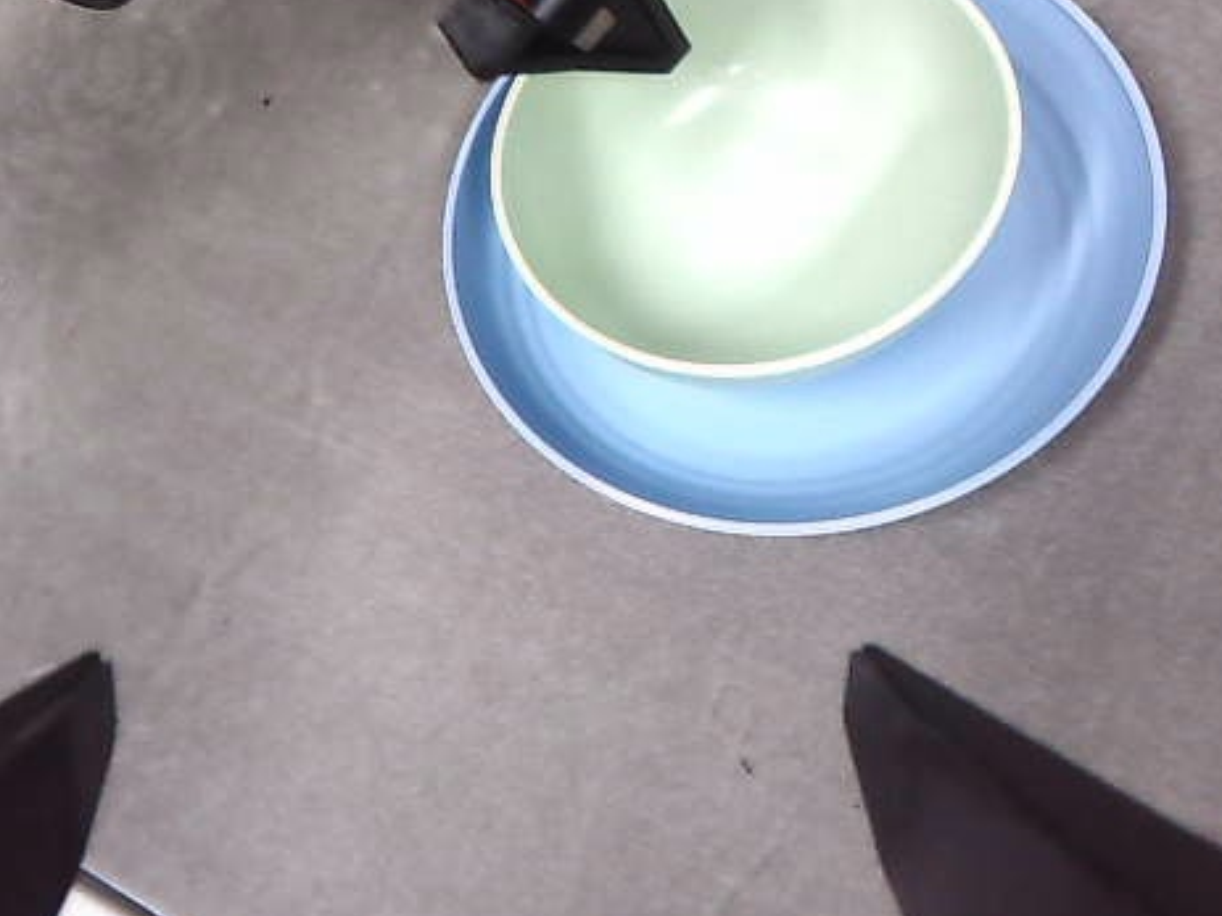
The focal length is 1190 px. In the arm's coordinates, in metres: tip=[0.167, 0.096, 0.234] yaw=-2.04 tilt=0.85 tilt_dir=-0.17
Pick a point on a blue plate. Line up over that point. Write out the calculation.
Blue plate: at (872, 439)
Where the gripper would land: (735, 852)
Gap right in the picture ≈ 0.047 m
Gap up in the picture ≈ 0.106 m
Picture right, in the arm's axes = (cos(yaw), sin(yaw)) = (cos(-2.04), sin(-2.04)) = (-0.452, -0.892)
Picture up, in the arm's axes = (-sin(yaw), cos(yaw)) = (0.892, -0.452)
Move = gap right × picture right + gap up × picture up = 0.047 × (-0.452, -0.892) + 0.106 × (0.892, -0.452) = (0.073, -0.090) m
Target = tip + move = (0.167, 0.096) + (0.073, -0.090) = (0.240, 0.006) m
Distance to move = √(0.073² + (-0.090)²) = 0.116 m
Lined up to begin with (within 0.02 m)? 0.116 ≥ 0.02, so no
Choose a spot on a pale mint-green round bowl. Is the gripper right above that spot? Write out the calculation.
Pale mint-green round bowl: at (756, 209)
Where the gripper would land: (735, 852)
Gap right in the picture ≈ 0.023 m
Gap up in the picture ≈ 0.183 m
Picture right, in the arm's axes = (cos(yaw), sin(yaw)) = (cos(-2.04), sin(-2.04)) = (-0.452, -0.892)
Picture up, in the arm's axes = (-sin(yaw), cos(yaw)) = (0.892, -0.452)
Move = gap right × picture right + gap up × picture up = 0.023 × (-0.452, -0.892) + 0.183 × (0.892, -0.452) = (0.153, -0.103) m
Target = tip + move = (0.167, 0.096) + (0.153, -0.103) = (0.320, -0.007) m
Distance to move = √(0.153² + (-0.103)²) = 0.184 m
Lined up (within 0.02 m)? 0.184 ≥ 0.02, so no
